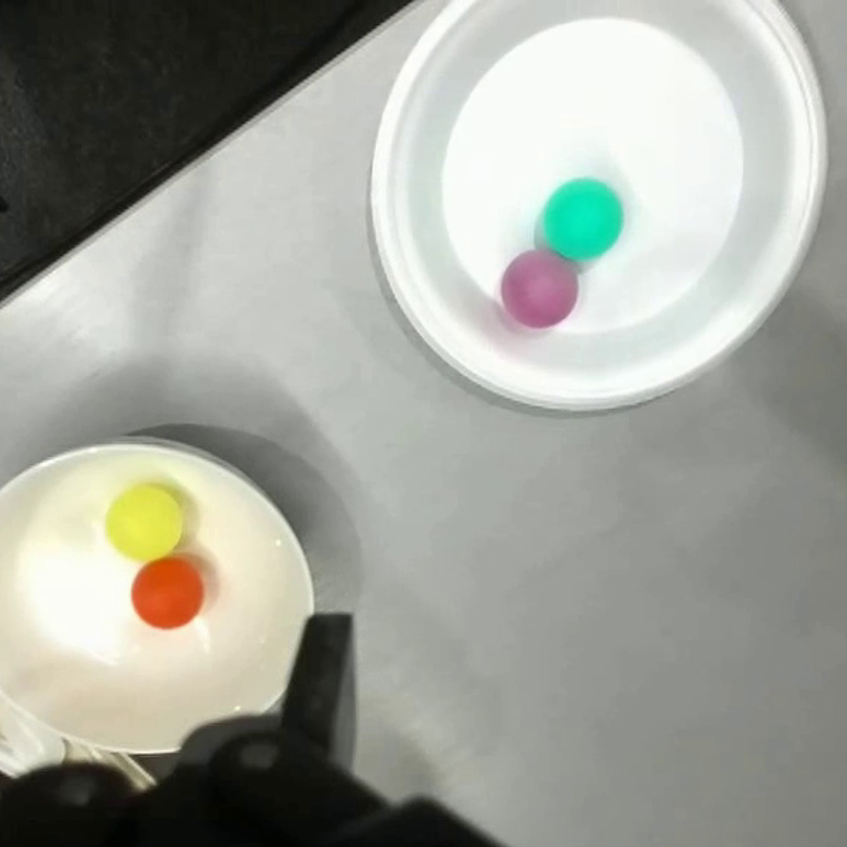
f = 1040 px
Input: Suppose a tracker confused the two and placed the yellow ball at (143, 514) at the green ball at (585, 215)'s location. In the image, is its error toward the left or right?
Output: right
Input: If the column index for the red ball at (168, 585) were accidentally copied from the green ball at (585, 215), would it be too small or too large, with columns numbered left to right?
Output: too large
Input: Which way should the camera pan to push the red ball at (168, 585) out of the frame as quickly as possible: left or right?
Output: right
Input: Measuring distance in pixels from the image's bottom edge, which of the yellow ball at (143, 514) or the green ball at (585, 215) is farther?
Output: the green ball
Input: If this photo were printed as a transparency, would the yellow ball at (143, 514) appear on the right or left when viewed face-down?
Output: right
